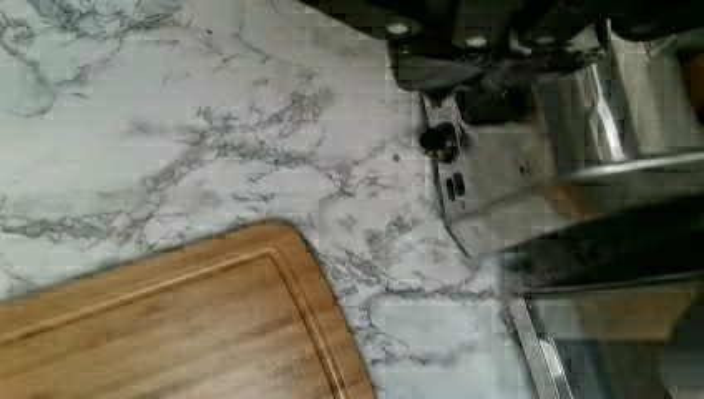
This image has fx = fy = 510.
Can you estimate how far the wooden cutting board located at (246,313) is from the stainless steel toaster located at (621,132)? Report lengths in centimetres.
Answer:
24.8 centimetres.
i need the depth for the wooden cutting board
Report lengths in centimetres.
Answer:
34.3 centimetres.
